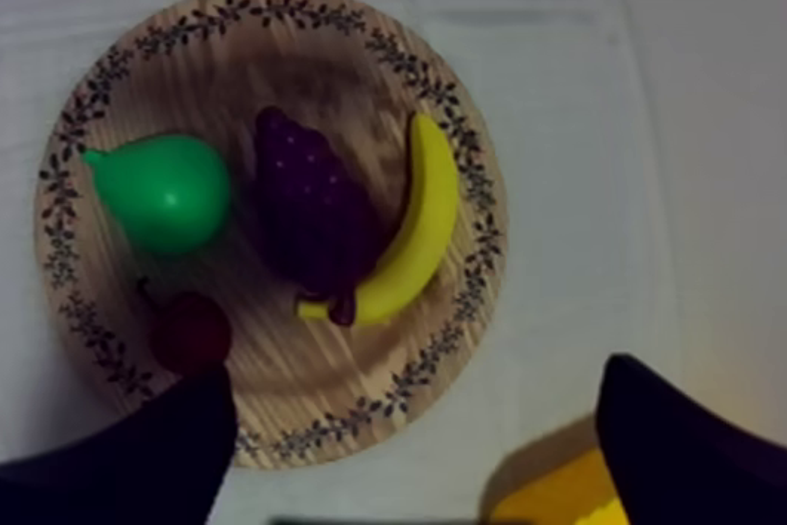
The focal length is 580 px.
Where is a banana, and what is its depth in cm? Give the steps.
Pixel: (390, 288)
Edge pixels: (384, 320), (445, 137)
Span in pixels = √((445 − 384)² + (320 − 137)²) = 193 px
Actual span ≈ 11.9 cm
Distance from the camera = focal length × actual span / span in pixels = 580 × 11.9 / 193 = 35.8 cm
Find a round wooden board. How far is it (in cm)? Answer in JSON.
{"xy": [255, 45], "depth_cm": 33.4}
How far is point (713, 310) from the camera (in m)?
0.474
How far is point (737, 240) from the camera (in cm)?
44.4
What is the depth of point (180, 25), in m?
0.310
